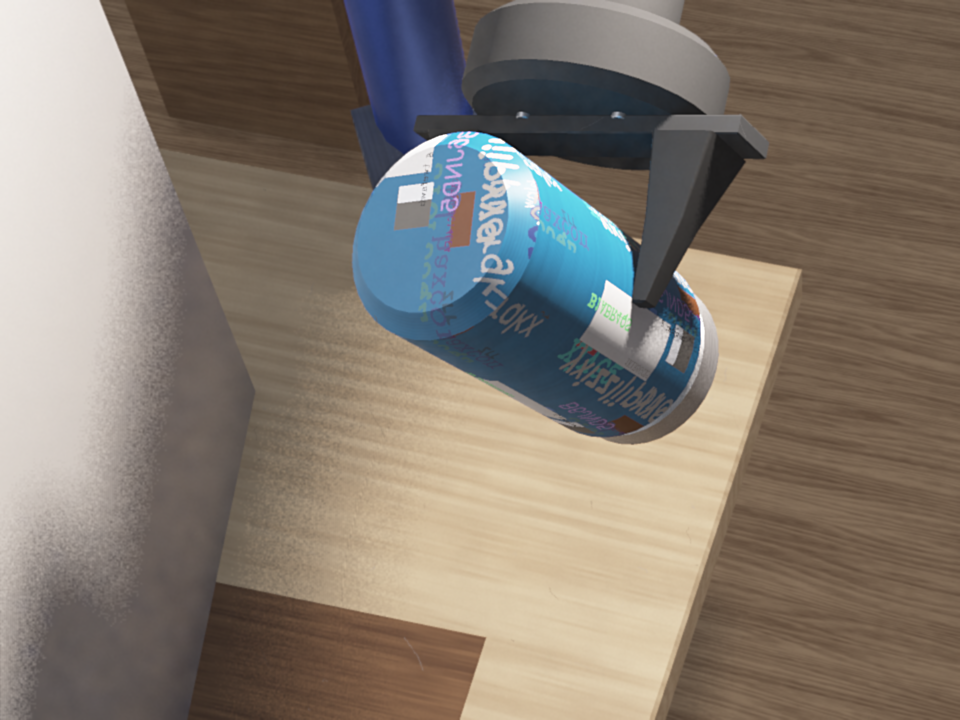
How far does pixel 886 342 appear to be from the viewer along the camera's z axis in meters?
2.125

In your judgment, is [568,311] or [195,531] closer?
[568,311]

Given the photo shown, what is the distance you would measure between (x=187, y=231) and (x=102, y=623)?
205 millimetres

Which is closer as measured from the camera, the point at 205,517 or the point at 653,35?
the point at 653,35

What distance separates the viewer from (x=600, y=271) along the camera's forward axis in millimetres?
538

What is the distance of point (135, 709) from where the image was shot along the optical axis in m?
0.846

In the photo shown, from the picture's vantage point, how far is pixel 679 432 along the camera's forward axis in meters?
0.976

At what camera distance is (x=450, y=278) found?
51.3 centimetres

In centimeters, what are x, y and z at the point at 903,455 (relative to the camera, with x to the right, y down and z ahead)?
(45.3, 10.2, 203.7)

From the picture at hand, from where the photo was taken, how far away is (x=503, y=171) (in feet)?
1.689

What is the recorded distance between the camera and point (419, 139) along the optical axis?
3.051 ft

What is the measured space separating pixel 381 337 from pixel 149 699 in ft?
0.851

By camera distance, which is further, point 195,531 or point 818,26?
point 818,26

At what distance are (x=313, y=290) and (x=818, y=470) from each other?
108.8cm

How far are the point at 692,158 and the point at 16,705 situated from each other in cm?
34.7

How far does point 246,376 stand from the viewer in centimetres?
101.1

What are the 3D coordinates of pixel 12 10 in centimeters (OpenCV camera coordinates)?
(-17.5, -13.1, 71.2)
